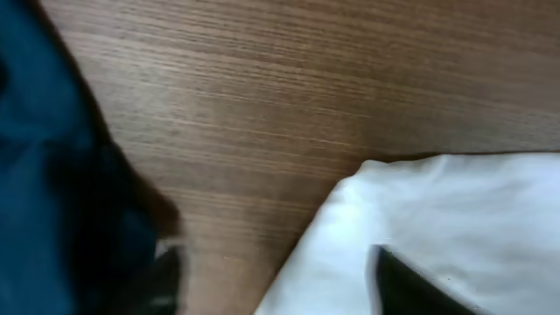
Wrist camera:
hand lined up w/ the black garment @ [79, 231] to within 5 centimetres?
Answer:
nope
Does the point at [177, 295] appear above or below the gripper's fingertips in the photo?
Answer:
below
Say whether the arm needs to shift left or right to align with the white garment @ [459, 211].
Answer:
right
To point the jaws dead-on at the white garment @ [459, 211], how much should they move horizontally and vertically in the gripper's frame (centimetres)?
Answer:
right 10.1 and down 2.4
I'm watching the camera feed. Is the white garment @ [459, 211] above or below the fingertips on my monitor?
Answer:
above
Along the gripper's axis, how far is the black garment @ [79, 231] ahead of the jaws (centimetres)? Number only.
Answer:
3.2
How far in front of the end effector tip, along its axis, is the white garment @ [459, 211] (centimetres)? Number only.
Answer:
5.8
